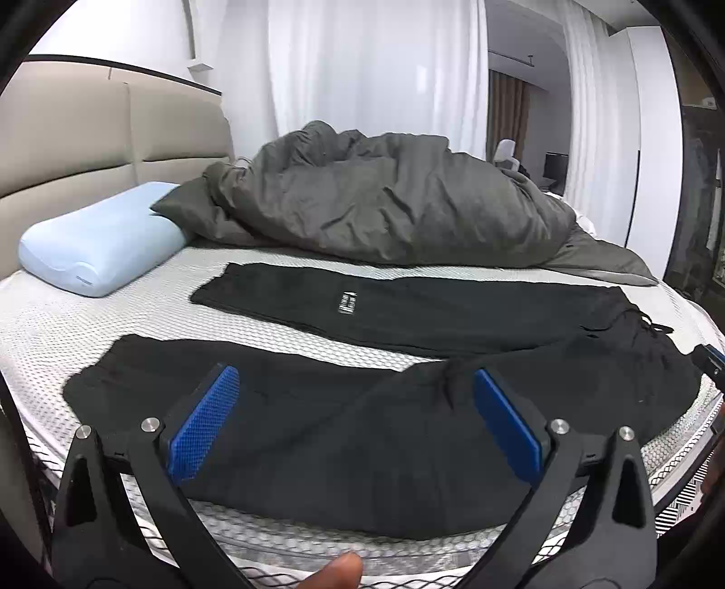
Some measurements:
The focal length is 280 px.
Query: What's the z-distance of the spot at pixel (x=339, y=315) from the camera (cm)? No need to be exact. Format: JSON
Result: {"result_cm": 45}
Query: In terms of distance to the camera, which is greater: the small white printed label located at (x=348, y=301) or the crumpled dark grey duvet located at (x=390, y=204)? Format: JSON
Result: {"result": "crumpled dark grey duvet"}
Query: How much is the distance from the crumpled dark grey duvet located at (x=390, y=204) to the small white printed label located at (x=348, y=301) (cm)? No need to be exact. Format: JSON
Result: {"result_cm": 35}
